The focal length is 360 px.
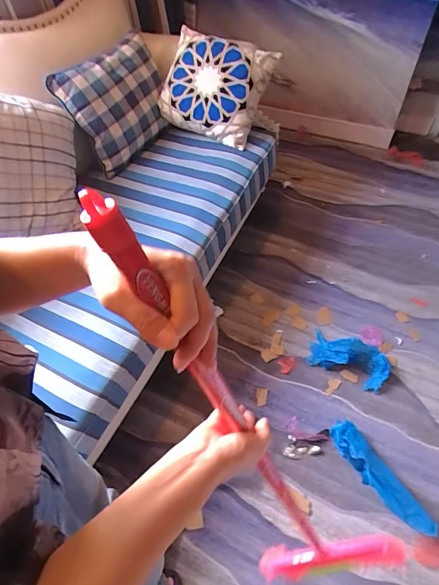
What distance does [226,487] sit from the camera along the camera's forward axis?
1126 mm

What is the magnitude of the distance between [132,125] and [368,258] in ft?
3.70

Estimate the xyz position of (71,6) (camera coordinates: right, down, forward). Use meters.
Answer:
(-0.576, -1.112, 1.380)

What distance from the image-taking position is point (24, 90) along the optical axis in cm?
126.0

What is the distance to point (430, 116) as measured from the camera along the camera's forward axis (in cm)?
203.9

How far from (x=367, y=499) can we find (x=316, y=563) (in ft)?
1.08

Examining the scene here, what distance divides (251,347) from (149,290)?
118.2cm

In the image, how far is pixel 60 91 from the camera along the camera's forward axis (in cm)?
118.4

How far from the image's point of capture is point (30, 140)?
3.428 ft

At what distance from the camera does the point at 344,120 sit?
2.07 m

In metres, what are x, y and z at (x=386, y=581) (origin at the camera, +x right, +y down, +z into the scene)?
(0.460, 0.796, 0.978)

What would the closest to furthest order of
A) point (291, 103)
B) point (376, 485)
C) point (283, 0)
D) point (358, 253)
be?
point (376, 485), point (358, 253), point (283, 0), point (291, 103)

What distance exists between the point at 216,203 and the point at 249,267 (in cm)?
40.3

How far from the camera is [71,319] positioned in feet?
3.38

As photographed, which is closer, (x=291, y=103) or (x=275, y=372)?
(x=275, y=372)

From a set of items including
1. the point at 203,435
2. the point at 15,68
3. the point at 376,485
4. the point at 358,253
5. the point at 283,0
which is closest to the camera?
the point at 203,435

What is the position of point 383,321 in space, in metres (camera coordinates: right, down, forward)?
(0.655, 0.115, 1.417)

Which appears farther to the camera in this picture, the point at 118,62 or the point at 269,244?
the point at 269,244

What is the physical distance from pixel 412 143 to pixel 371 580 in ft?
6.89

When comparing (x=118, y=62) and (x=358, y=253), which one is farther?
(x=358, y=253)

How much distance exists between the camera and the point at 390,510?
1.05 meters

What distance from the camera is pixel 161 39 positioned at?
1.72 m

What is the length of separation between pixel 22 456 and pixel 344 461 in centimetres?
108.0
